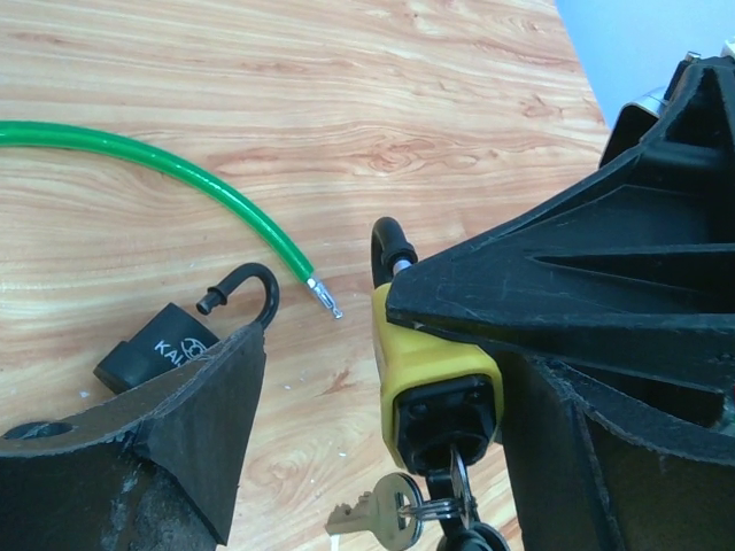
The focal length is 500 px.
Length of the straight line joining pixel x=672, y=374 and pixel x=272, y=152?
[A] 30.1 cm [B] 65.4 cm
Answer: [A] 30.1 cm
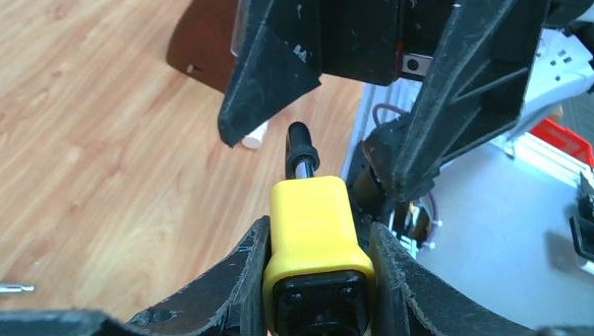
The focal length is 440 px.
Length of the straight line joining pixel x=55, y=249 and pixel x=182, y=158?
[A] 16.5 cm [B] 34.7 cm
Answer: [A] 16.5 cm
